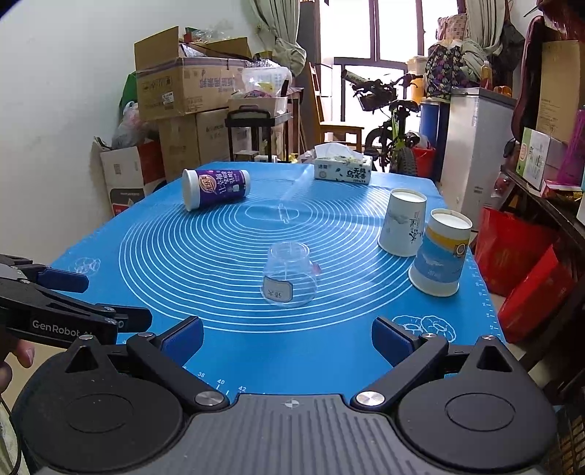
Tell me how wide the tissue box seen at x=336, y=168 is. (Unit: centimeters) 5.8
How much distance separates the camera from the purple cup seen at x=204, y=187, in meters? 0.473
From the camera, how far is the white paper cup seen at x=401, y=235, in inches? 13.8
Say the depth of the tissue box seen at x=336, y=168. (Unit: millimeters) 620
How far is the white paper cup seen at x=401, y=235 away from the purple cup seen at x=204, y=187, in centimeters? 34.8
